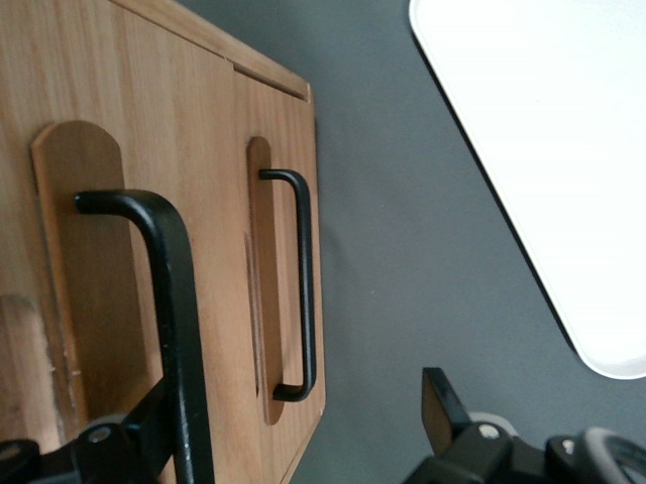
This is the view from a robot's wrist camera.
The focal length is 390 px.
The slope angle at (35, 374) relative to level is 56°.
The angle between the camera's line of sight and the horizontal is 69°.
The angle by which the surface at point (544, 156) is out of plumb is 88°.
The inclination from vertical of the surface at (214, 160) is 2°.
